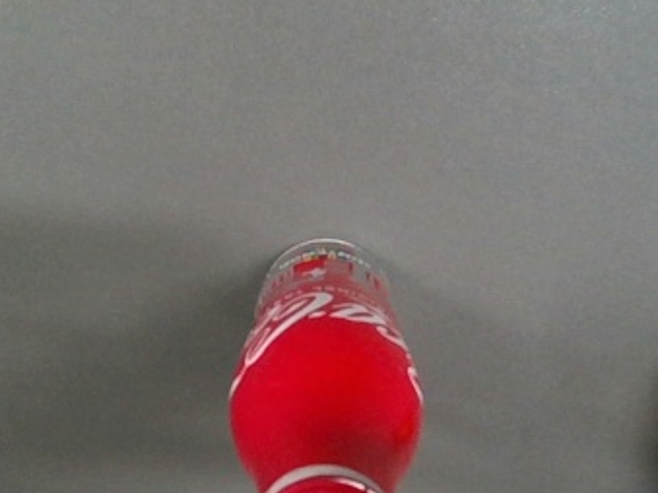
For this image, determine the depth of pixel [443, 286]. (in m) Leave out the unit.
0.297
Less than 0.4 m between the lens and pixel [416, 105]? Write 1 for yes and 0 for no.
1
How far does pixel [49, 253] sit from pixel [299, 394] (m)? Leave out the unit.
0.174
Guess how far pixel [503, 321] is from the lens. (in m) Leave out the unit.
0.301
How much farther away does pixel [49, 253] sit than pixel [299, 394] (m)? Leave out the unit.
0.136
